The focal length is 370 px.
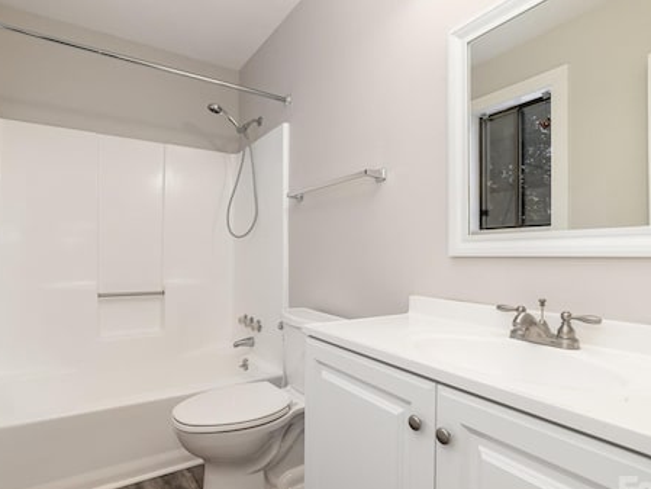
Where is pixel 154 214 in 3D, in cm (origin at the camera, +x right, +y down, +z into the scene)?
(-118, -21, 250)

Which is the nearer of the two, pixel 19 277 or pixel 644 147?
pixel 644 147

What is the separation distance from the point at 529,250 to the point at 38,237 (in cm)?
250

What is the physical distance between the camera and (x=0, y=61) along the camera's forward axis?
82.3 inches

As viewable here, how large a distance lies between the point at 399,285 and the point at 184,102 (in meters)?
2.17

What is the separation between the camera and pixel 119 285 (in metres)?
2.35

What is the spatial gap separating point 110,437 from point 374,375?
4.66 ft

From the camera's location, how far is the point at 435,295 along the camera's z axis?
1294 millimetres

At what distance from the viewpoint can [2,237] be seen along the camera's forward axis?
6.65ft

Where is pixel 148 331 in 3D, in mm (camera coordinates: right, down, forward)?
(-1211, 593, 2469)

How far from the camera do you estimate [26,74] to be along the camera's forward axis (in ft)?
7.12

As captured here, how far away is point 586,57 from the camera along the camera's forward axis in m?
1.01

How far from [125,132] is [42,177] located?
0.59 m

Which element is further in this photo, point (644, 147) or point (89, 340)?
point (89, 340)

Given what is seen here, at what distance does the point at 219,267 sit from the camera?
9.02 feet

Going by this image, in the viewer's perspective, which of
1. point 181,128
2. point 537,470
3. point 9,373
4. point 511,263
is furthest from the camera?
point 181,128

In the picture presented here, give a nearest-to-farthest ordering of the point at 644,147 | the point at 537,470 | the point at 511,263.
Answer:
the point at 537,470 → the point at 644,147 → the point at 511,263

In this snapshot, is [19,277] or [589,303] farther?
[19,277]

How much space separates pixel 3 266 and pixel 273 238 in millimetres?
1538

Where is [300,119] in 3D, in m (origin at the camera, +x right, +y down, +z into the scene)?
(-0.14, -0.68, 2.04)

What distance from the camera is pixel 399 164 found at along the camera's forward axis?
1438 mm

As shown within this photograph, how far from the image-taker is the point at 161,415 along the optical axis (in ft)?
5.69

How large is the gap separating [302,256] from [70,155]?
1580mm
